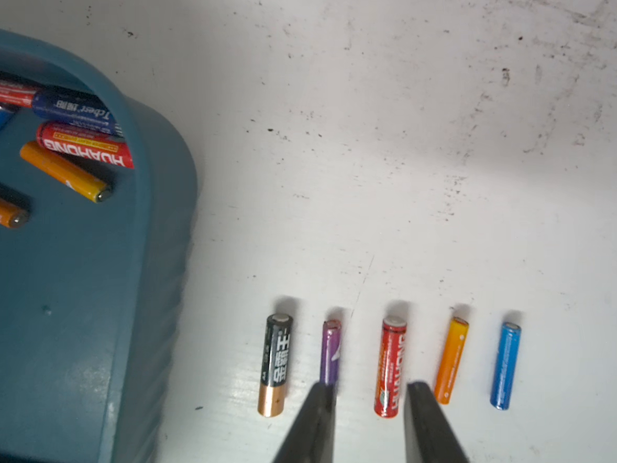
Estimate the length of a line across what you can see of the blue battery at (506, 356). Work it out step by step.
Real span ~ 4.5 cm
Endpoints: (498, 409), (512, 323)
Apparent span = sqrt((512 - 498)**2 + (409 - 323)**2) = 87 px
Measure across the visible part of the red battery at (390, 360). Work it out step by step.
Real span ~ 5.0 cm
Endpoints: (385, 417), (395, 317)
Apparent span = sqrt((395 - 385)**2 + (417 - 317)**2) = 100 px
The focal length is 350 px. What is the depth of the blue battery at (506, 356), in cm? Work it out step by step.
Distance from the camera = focal length * real span / apparent span = 350 * 4.5 / 87 = 18.1 cm
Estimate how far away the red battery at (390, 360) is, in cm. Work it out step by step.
Distance from the camera = focal length * real span / apparent span = 350 * 5.0 / 100 = 17.5 cm
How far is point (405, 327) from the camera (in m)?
0.188
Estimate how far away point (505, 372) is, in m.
0.190
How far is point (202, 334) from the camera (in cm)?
19.2
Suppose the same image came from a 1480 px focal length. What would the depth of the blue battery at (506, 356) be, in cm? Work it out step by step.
Distance from the camera = focal length * real span / apparent span = 1480 * 4.5 / 87 = 76.6 cm
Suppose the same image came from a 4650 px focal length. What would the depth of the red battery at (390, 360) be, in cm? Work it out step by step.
Distance from the camera = focal length * real span / apparent span = 4650 * 5.0 / 100 = 232.5 cm
